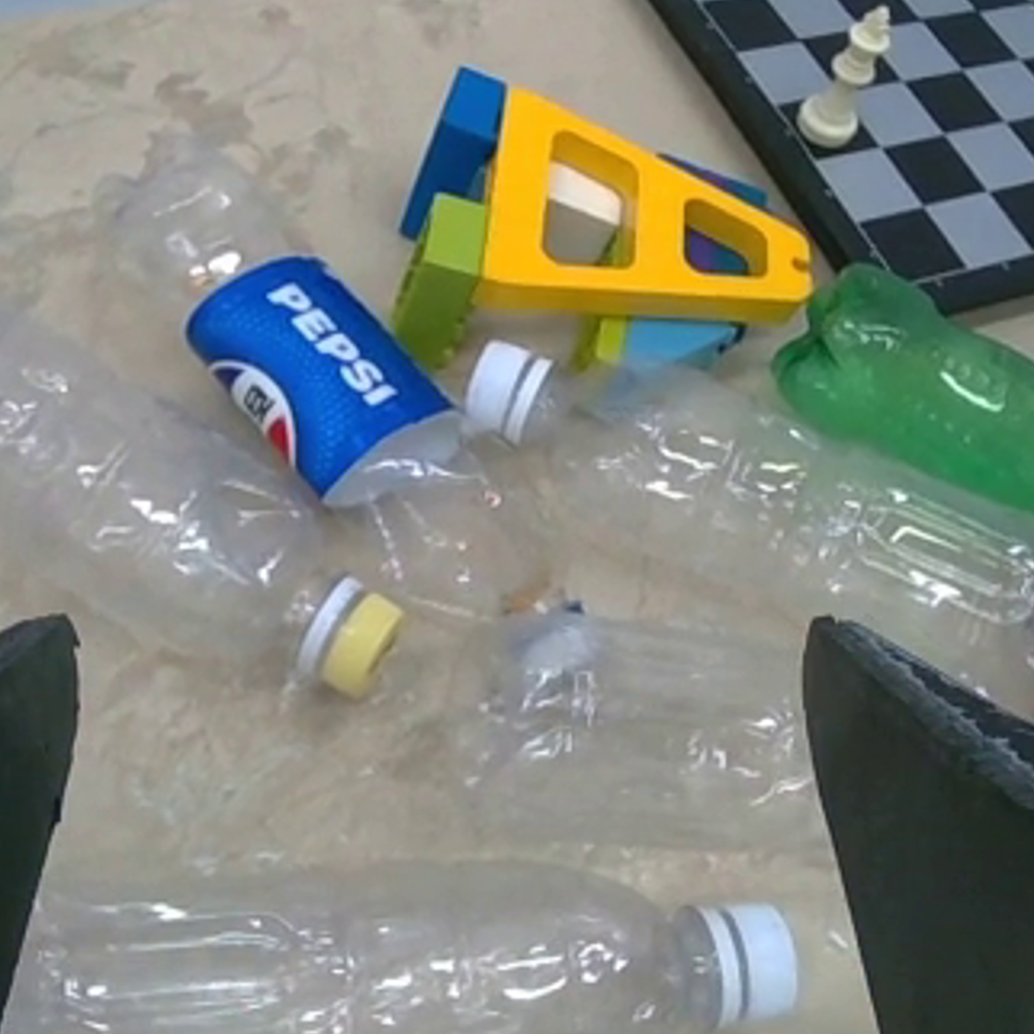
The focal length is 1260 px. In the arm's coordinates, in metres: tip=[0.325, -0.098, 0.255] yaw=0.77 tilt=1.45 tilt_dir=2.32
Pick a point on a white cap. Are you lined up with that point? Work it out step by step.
White cap: pixel (753, 936)
Spot straight below the gripper: (355, 999)
Offset right in the image ≈ 0.104 m
Offset up in the image ≈ 0.017 m
Image right, in the arm's axes = (cos(yaw), sin(yaw)) = (cos(0.77), sin(0.77)) = (0.718, 0.696)
Image up, in the arm's axes = (-sin(yaw), cos(yaw)) = (-0.696, 0.718)
Move = offset right · image right + offset up · image up = 0.104 · (0.718, 0.696) + 0.017 · (-0.696, 0.718) = (0.063, 0.085) m
Goal = tip + move = (0.325, -0.098) + (0.063, 0.085) = (0.388, -0.013) m
Length of the move = √(0.063² + 0.085²) = 0.106 m
Lined up (within 0.02 m)? 0.106 ≥ 0.02, so no
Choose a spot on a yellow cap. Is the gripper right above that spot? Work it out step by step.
Yellow cap: pixel (367, 630)
Spot straight below the gripper: (355, 999)
Offset right in the image ≈ -0.003 m
Offset up in the image ≈ 0.099 m
Image right, in the arm's axes = (cos(yaw), sin(yaw)) = (cos(0.77), sin(0.77)) = (0.718, 0.696)
Image up, in the arm's axes = (-sin(yaw), cos(yaw)) = (-0.696, 0.718)
Move = offset right · image right + offset up · image up = -0.003 · (0.718, 0.696) + 0.099 · (-0.696, 0.718) = (-0.071, 0.069) m
Goal = tip + move = (0.325, -0.098) + (-0.071, 0.069) = (0.254, -0.029) m
Length of the move = √((-0.071)² + 0.069²) = 0.099 m
Lined up (within 0.02 m)? 0.099 ≥ 0.02, so no
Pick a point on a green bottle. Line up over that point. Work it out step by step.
Green bottle: pixel (881, 374)
Spot straight below the gripper: (355, 999)
Offset right in the image ≈ 0.167 m
Offset up in the image ≈ 0.201 m
Image right, in the arm's axes = (cos(yaw), sin(yaw)) = (cos(0.77), sin(0.77)) = (0.718, 0.696)
Image up, in the arm's axes = (-sin(yaw), cos(yaw)) = (-0.696, 0.718)
Move = offset right · image right + offset up · image up = 0.167 · (0.718, 0.696) + 0.201 · (-0.696, 0.718) = (-0.020, 0.261) m
Goal = tip + move = (0.325, -0.098) + (-0.020, 0.261) = (0.305, 0.163) m
Length of the move = √((-0.020)² + 0.261²) = 0.262 m
Lined up before moving (within 0.02 m)? 0.262 ≥ 0.02, so no
